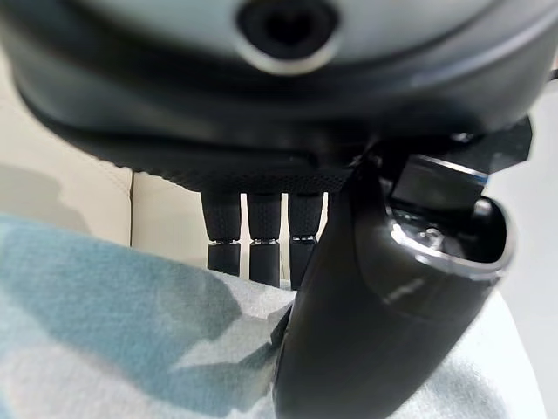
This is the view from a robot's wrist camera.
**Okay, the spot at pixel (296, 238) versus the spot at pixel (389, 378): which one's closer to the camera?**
spot at pixel (389, 378)

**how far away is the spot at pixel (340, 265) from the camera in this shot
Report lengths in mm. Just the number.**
64

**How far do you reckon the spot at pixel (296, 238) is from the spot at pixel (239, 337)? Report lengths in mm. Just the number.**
54

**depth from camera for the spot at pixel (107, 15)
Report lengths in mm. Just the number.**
41

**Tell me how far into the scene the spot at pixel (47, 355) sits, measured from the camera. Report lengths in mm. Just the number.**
91

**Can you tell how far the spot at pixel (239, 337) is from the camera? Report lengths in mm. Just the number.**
106

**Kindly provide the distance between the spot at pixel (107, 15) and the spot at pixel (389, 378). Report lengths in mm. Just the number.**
91

